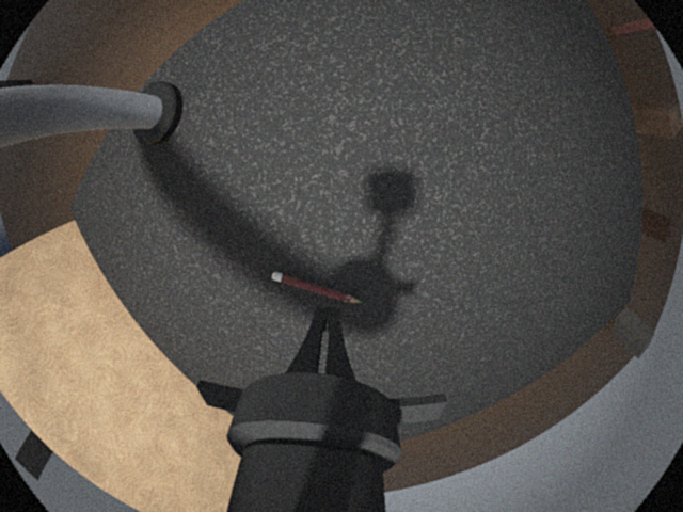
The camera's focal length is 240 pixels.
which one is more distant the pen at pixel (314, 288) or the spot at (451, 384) The farther one is the spot at (451, 384).
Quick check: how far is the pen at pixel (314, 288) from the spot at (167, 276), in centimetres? Estimated: 25 cm.
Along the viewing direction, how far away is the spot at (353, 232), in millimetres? The camera is 293 mm from the spot at (353, 232).
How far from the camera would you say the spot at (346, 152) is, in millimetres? About 256 mm from the camera.
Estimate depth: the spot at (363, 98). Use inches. Somewhere near 9 in.
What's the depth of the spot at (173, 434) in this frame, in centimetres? 37 cm, roughly.
